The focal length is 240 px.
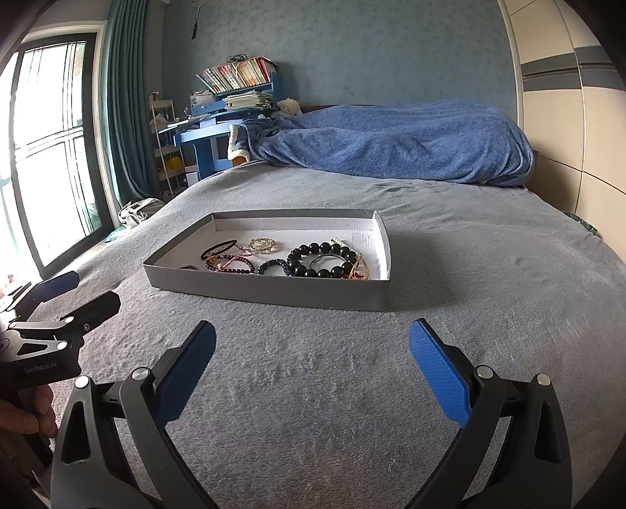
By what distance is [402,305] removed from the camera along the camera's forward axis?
8.84 inches

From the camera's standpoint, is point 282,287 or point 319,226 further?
point 319,226

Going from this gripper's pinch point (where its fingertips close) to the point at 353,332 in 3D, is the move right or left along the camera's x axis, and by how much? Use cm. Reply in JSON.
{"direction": "right", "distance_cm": 3.6}

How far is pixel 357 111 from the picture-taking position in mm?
1056

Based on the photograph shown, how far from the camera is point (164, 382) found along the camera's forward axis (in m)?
0.06

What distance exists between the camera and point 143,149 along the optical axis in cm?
156.3

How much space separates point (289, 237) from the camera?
1.228 ft

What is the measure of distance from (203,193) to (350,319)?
0.62 meters

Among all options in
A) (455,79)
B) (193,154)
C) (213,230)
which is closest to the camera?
(213,230)

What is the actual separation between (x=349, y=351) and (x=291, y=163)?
3.172 feet

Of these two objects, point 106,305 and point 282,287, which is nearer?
point 106,305

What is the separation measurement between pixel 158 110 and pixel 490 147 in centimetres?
244.9

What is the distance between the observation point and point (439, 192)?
619 mm

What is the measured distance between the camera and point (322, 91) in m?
1.47

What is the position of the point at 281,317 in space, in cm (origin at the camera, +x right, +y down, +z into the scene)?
(-2.7, 5.7, 22.3)

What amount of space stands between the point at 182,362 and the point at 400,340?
0.558 feet

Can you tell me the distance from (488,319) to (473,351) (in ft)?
0.17

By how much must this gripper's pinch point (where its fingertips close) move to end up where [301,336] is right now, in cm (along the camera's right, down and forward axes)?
(-0.9, 3.2, 7.1)

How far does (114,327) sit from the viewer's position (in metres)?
0.20

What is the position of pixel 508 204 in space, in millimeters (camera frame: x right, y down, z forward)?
(589, -156, 526)

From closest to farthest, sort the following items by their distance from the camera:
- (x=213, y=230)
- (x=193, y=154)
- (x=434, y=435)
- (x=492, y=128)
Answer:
(x=434, y=435)
(x=213, y=230)
(x=492, y=128)
(x=193, y=154)

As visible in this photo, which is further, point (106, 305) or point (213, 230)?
point (213, 230)

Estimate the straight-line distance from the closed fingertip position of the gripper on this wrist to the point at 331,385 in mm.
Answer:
62

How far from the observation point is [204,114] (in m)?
1.56

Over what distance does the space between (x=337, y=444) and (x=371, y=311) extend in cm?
13.2

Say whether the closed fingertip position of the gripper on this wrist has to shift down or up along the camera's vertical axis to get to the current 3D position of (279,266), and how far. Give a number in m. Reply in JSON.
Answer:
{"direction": "up", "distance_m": 0.025}

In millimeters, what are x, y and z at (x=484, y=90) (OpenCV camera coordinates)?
(1292, -1235, 1103)
